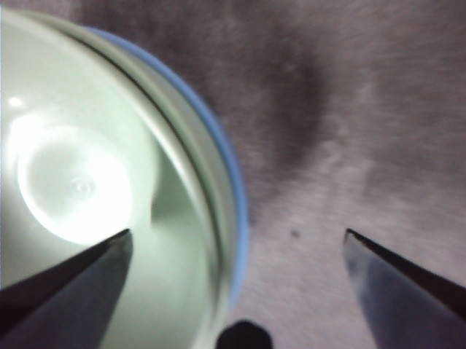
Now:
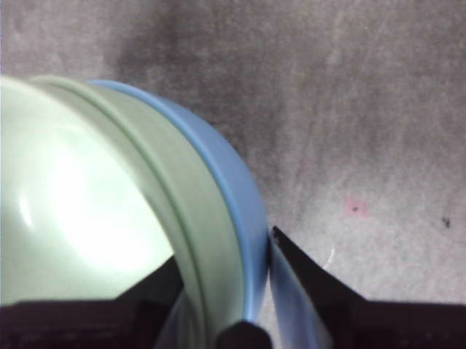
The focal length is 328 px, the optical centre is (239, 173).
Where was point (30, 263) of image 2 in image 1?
out of view
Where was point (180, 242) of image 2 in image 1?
moved
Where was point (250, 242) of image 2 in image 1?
moved
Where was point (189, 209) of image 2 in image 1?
moved
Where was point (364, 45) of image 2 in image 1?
out of view
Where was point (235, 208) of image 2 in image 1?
moved
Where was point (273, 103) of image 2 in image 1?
out of view
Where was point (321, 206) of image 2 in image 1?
out of view
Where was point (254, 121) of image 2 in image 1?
out of view
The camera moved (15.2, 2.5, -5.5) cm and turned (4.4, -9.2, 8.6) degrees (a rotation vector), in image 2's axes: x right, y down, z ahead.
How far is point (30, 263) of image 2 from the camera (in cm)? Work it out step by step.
Same point in image 1: out of view, so can't triangulate
Depth ~ 14.6 cm
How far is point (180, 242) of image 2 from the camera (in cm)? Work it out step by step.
Same point in image 1: it moved, so can't triangulate
Depth ~ 8.3 cm
